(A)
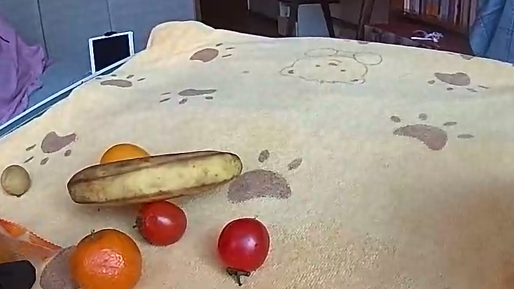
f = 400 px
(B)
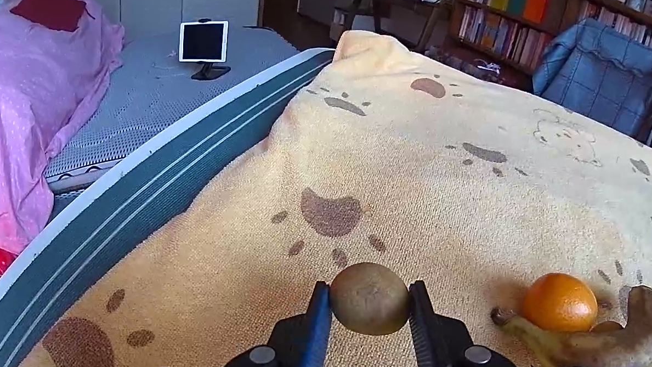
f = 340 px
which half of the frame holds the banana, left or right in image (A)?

left

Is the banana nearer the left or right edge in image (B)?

right

